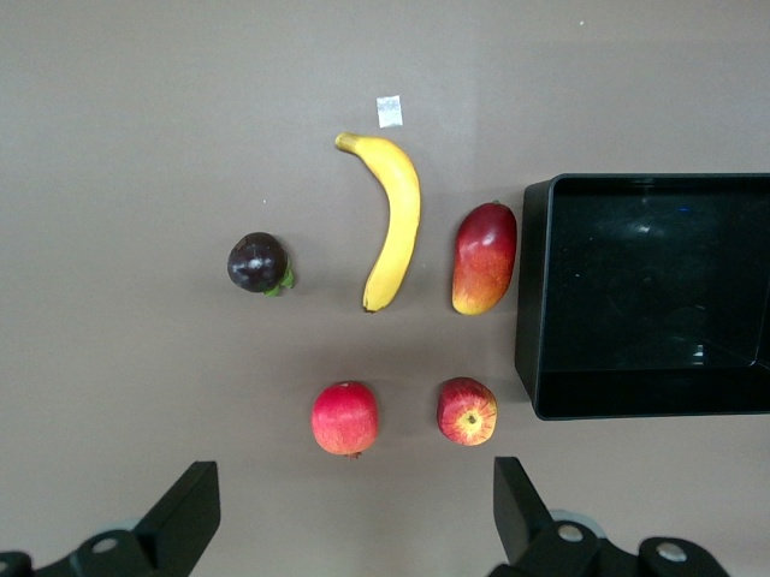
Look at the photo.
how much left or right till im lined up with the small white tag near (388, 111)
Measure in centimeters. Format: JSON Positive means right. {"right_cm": 0.9}
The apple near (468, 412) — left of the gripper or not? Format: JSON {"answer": false}
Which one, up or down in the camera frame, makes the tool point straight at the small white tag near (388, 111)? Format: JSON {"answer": "up"}
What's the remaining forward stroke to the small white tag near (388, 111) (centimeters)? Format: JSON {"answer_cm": 34.3}
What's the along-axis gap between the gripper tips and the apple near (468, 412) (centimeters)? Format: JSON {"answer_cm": 33.1}
